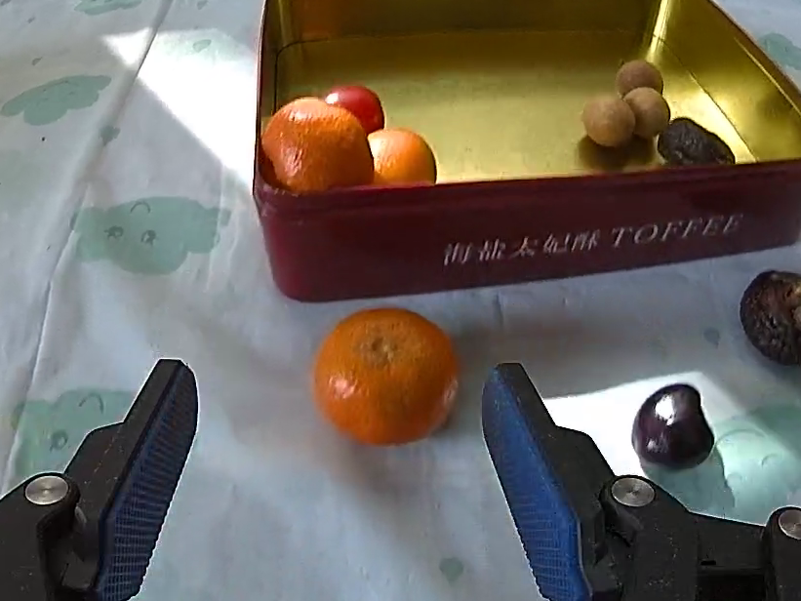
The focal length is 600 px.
Tapping the small orange near [384, 372] on its right side as the camera sees it: will that move the small orange near [384, 372] away from the dark plum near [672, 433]?
Yes.
If the wrist camera were aimed at the small orange near [384, 372], which way should it pan to aim at the dark plum, left or right?
Right.
